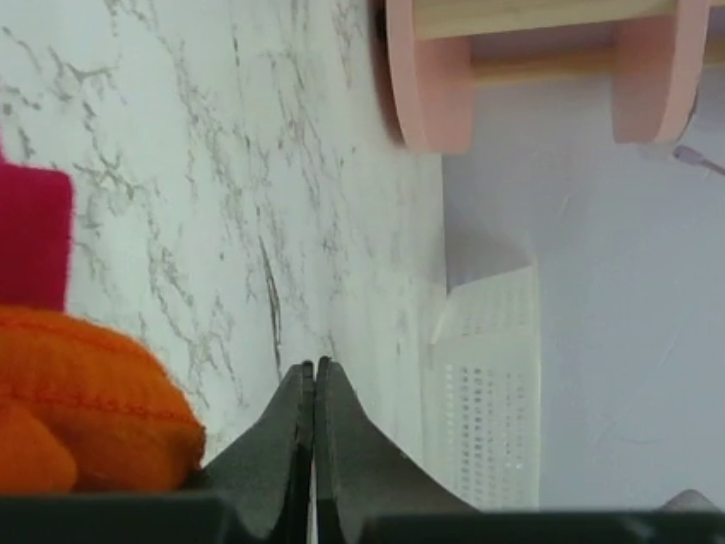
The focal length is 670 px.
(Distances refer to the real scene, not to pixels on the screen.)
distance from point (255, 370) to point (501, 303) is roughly 51 centimetres
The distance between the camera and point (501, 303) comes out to 74 centimetres.
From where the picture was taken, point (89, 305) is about 16 centimetres away.
